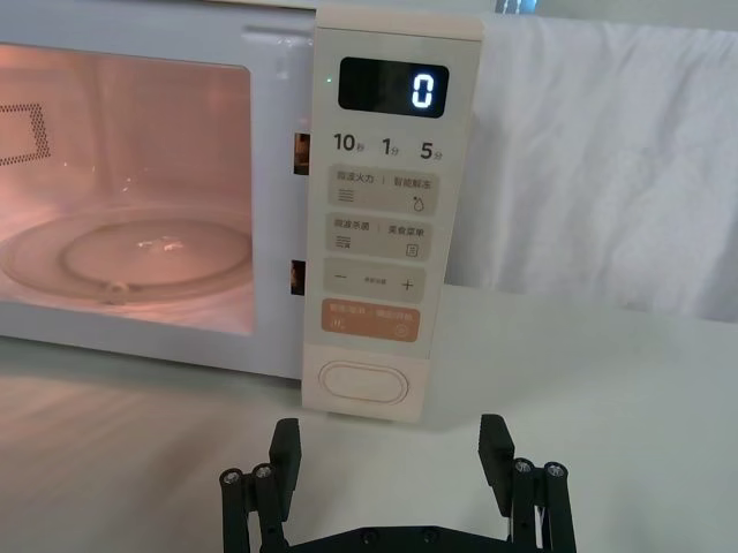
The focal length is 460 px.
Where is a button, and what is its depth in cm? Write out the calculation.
Pixel: (396, 239)
Edge pixels: (327, 230), (430, 243)
Apparent span = sqrt((430 - 327)^2 + (243 - 230)^2) = 104 px
Physical span ≈ 5.7 cm
Distance from the camera = focal length * physical span / apparent span = 460 * 5.7 / 104 = 25.2 cm
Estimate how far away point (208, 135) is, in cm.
55.2
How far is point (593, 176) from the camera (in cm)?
55.6
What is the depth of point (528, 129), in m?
0.547
